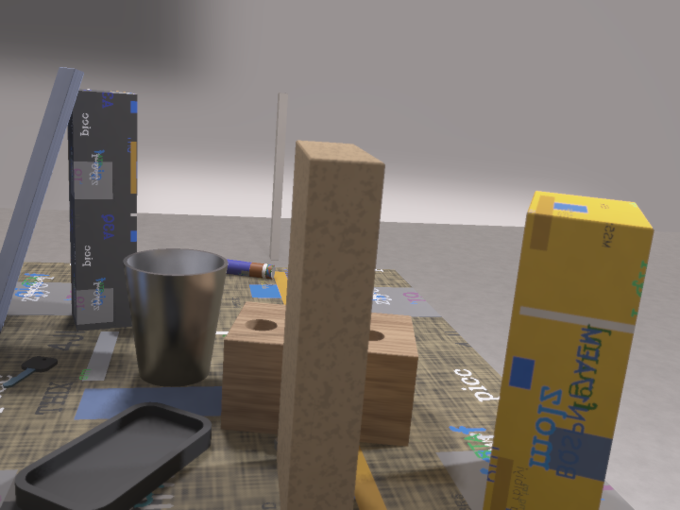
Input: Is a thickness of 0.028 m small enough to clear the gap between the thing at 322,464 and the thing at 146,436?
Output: yes
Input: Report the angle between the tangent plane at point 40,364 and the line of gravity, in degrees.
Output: 89
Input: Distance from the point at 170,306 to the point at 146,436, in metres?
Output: 0.101
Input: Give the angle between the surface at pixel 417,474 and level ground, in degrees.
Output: 0
